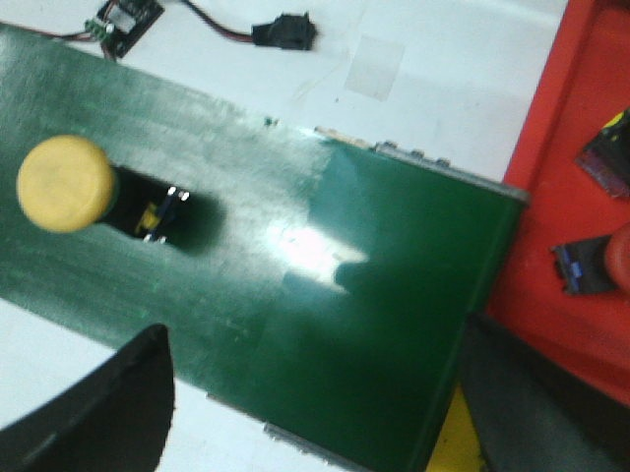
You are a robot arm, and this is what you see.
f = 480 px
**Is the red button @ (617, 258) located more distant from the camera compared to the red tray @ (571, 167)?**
No

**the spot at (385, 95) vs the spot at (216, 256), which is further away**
Between the spot at (385, 95) and the spot at (216, 256), the more distant from the lens is the spot at (385, 95).

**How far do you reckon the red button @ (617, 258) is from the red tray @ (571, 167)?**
The red button @ (617, 258) and the red tray @ (571, 167) are 94 mm apart.

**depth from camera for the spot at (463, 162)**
In camera coordinates, the spot at (463, 162) has a depth of 307 mm.

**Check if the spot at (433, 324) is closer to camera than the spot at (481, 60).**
Yes

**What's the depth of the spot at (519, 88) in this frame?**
Measured from the camera, the spot at (519, 88) is 309 mm away.

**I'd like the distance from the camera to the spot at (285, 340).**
The spot at (285, 340) is at a depth of 240 mm.

